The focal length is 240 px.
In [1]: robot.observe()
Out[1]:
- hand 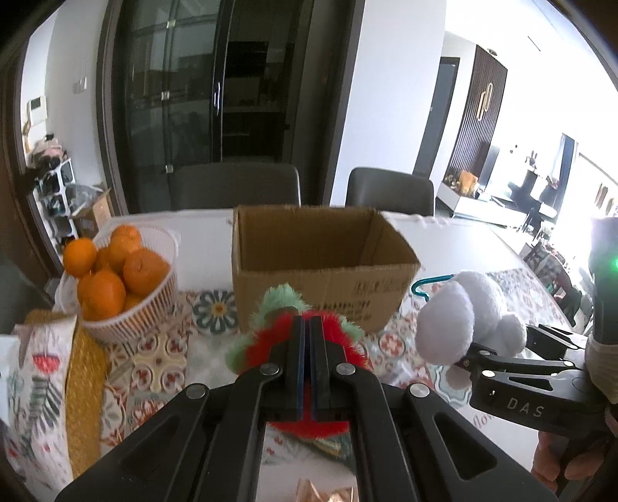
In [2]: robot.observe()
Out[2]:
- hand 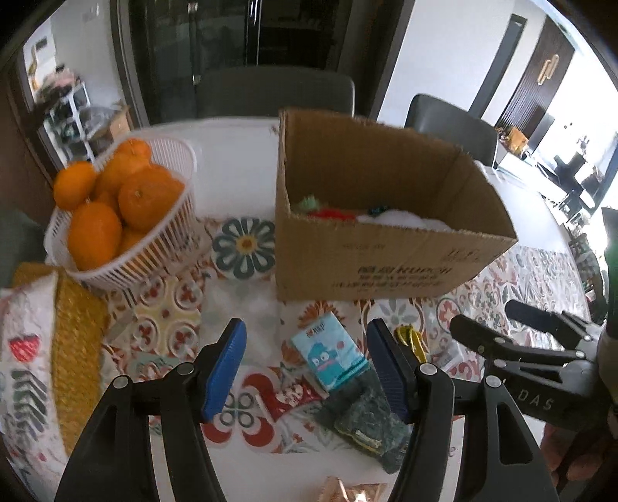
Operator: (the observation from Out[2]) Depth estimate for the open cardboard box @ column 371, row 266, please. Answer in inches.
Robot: 7.7
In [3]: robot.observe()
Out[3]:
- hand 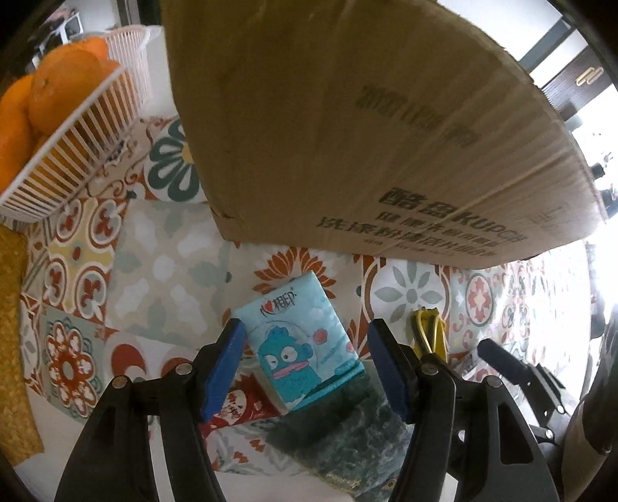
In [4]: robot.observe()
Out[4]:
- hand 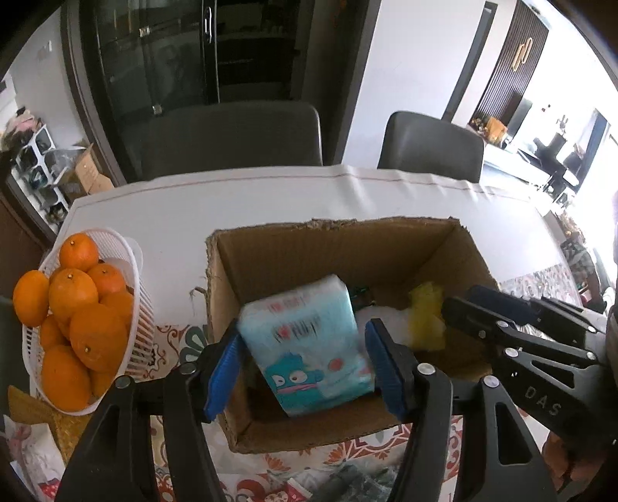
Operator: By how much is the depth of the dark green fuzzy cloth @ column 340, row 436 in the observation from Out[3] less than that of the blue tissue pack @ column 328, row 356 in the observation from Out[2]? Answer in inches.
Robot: 4.3
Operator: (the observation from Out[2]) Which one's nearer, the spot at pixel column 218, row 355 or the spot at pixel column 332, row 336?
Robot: spot at pixel column 218, row 355
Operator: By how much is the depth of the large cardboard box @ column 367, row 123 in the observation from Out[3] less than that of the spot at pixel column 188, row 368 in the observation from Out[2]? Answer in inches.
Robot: 1.0
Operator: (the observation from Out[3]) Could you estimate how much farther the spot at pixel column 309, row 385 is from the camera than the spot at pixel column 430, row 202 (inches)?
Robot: 1.5
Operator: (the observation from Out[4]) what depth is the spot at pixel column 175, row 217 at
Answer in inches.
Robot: 13.9
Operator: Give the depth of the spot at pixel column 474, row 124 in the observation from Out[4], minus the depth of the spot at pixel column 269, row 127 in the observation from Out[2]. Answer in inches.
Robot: 51.5
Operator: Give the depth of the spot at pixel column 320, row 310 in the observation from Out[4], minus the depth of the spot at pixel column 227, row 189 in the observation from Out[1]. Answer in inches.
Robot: -20.2
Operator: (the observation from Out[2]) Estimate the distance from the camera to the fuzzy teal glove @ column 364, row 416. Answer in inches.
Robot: 7.4
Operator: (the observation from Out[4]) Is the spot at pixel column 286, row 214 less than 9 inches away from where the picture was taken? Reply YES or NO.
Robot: NO.
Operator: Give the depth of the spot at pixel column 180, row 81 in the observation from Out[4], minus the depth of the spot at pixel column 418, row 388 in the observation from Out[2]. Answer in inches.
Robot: 30.2
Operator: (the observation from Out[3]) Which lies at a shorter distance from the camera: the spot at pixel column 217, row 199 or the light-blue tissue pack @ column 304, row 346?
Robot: spot at pixel column 217, row 199
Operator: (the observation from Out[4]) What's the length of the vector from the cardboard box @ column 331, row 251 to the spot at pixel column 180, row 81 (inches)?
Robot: 52.0
